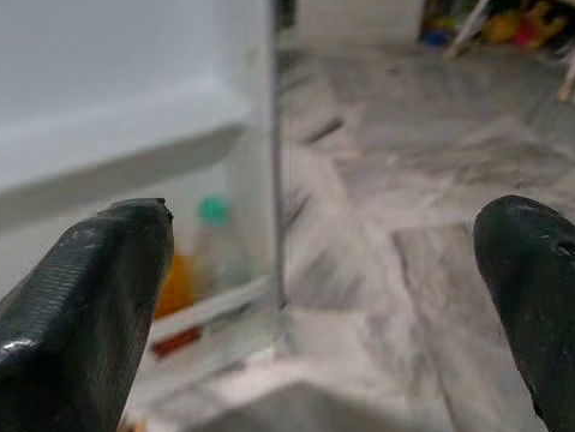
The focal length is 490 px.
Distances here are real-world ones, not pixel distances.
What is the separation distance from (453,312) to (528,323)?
1.05m

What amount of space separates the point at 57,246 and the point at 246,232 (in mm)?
447

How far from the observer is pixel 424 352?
98.6 centimetres

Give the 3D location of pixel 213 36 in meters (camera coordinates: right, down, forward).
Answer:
(-0.065, -0.157, 0.421)

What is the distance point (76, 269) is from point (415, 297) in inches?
42.90

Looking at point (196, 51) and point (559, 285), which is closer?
point (559, 285)

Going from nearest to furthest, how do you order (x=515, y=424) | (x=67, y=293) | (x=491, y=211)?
(x=67, y=293) < (x=491, y=211) < (x=515, y=424)

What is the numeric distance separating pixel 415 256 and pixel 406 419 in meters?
0.42

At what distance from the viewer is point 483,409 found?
0.90 metres

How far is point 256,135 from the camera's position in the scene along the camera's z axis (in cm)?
42.9

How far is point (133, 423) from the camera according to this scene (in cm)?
87.0

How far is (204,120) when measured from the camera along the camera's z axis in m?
0.41

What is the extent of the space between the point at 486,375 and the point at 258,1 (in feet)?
2.83

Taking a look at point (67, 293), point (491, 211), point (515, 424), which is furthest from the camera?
point (515, 424)

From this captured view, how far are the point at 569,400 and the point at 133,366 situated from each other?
0.07 m

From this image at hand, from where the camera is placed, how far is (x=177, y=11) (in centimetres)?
39.6

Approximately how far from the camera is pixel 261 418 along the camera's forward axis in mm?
883

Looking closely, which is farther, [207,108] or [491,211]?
[207,108]

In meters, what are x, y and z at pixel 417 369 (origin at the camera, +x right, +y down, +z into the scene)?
(0.252, 0.297, 0.956)

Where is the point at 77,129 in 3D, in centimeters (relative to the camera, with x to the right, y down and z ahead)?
(-17.0, -7.1, 39.4)

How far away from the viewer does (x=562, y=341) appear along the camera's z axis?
7.3cm

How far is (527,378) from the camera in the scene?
85mm

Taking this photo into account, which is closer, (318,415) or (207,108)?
(207,108)
